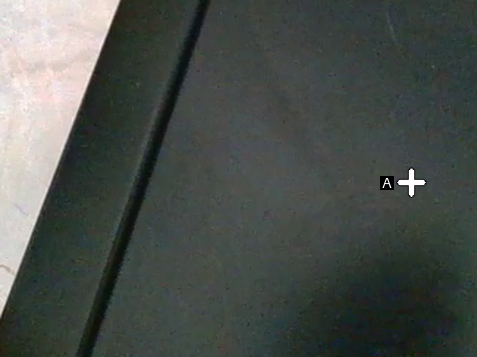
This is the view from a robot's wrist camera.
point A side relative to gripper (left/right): Right.
